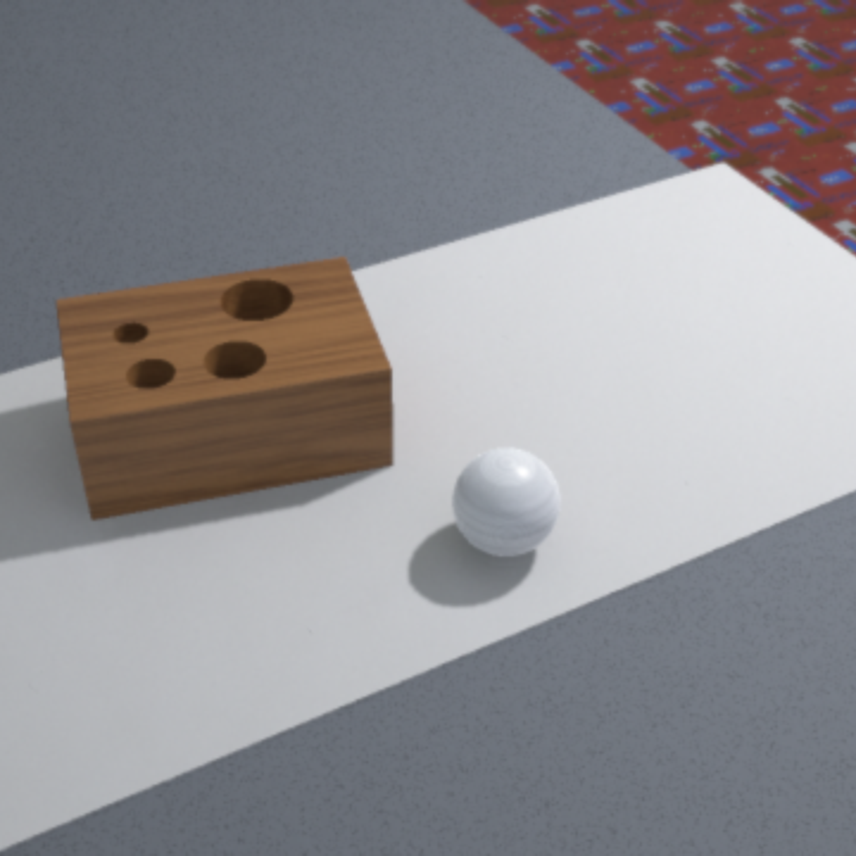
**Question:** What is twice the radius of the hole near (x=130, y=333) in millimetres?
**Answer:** approx. 14 millimeters

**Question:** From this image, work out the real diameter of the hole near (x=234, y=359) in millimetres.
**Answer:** approx. 24 millimeters

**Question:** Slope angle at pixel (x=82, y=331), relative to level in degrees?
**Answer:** approx. 0°

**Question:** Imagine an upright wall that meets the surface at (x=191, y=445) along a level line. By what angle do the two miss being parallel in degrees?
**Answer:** approx. 0°

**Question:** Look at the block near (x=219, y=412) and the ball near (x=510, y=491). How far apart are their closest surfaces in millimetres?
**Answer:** approx. 40 millimeters

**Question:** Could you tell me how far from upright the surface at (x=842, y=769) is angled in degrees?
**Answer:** approx. 90°

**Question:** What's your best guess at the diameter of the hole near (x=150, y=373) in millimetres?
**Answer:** approx. 19 millimeters

